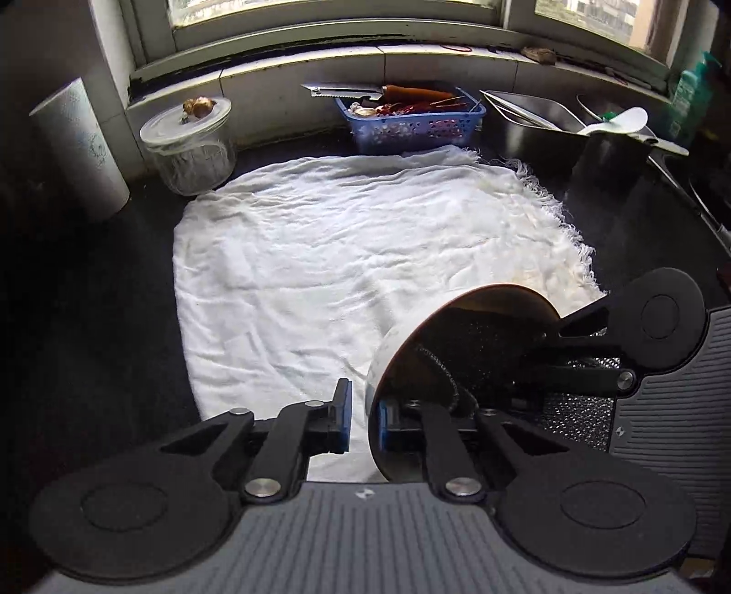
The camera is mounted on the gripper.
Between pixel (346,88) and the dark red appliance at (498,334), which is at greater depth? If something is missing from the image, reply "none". none
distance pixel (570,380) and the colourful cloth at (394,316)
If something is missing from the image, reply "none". none
